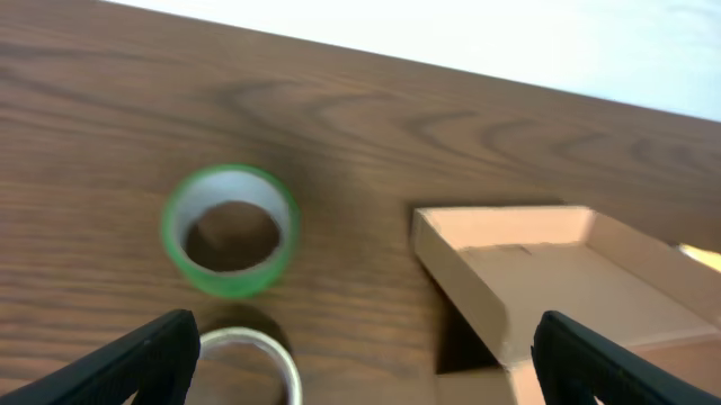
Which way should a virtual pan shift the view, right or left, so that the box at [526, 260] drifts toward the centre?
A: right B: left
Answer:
A: right
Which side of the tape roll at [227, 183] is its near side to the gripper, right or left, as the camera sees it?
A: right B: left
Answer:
A: right
